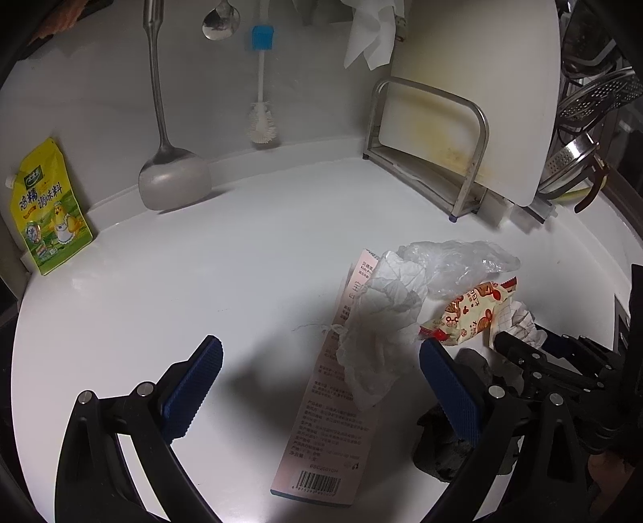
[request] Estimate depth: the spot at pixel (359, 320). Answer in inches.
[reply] Estimated at 6.2in.
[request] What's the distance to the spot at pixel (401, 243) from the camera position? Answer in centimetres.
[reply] The spot at pixel (401, 243) sits about 26.8cm away.
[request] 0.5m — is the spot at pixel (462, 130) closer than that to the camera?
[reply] yes
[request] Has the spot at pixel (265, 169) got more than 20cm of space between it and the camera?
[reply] yes
